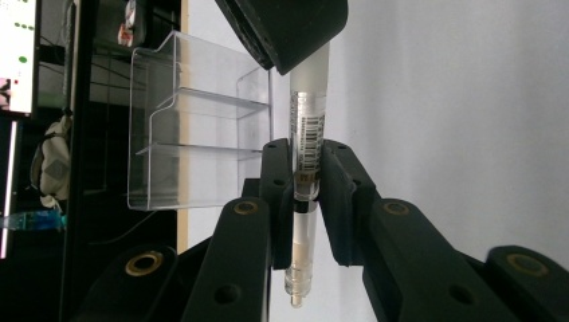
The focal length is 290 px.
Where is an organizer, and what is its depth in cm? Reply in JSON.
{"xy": [200, 85], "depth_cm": 21.1}
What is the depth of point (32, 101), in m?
1.12
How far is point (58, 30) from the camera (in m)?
1.22
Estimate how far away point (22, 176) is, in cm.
101.6
